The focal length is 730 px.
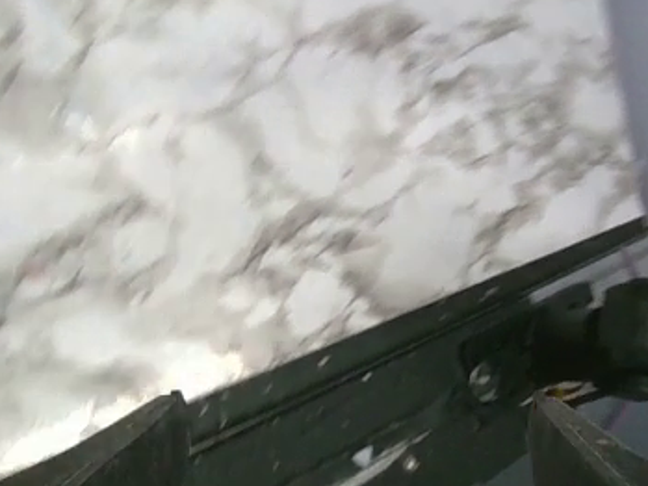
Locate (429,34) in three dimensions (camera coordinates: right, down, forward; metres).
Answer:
(0.084, -0.163, 0.584)

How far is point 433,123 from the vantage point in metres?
0.575

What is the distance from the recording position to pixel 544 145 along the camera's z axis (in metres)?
0.671

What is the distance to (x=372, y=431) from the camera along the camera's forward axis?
498 mm

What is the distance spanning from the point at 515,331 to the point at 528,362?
0.031 metres

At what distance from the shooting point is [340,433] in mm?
480

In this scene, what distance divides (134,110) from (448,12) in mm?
298

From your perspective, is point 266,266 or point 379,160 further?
point 379,160

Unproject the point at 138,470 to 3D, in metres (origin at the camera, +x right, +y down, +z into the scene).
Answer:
(-0.030, 0.037, 0.119)

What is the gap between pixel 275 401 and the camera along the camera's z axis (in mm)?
453

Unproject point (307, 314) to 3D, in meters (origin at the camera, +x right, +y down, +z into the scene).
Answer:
(-0.010, 0.047, 0.475)

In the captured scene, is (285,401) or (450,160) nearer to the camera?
(285,401)

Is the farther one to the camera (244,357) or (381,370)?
(381,370)

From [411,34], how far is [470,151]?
103mm

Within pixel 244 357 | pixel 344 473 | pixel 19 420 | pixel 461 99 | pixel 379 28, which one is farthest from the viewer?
pixel 461 99

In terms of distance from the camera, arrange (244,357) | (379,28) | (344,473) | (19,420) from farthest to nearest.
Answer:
(379,28) > (344,473) > (244,357) > (19,420)

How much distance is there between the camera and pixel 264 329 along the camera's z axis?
453 mm

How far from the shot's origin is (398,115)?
1.809 feet

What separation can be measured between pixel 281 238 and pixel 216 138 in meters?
0.073

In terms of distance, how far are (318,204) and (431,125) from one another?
0.136 metres

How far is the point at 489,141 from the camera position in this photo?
2.027 ft

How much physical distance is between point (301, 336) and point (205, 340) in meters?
0.070

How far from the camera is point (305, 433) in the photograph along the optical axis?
0.463 meters
